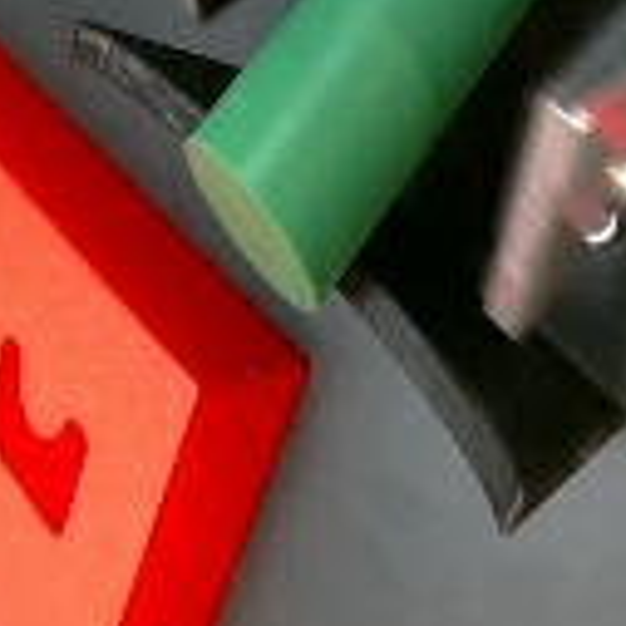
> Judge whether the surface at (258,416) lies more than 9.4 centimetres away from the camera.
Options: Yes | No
Yes
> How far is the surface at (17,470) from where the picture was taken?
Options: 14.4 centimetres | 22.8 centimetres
22.8 centimetres
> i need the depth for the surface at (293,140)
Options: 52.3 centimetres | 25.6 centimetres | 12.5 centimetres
12.5 centimetres
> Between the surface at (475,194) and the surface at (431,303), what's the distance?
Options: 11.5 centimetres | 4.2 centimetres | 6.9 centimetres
4.2 centimetres
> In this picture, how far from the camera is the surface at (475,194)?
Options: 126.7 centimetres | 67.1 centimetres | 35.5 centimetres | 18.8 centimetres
18.8 centimetres
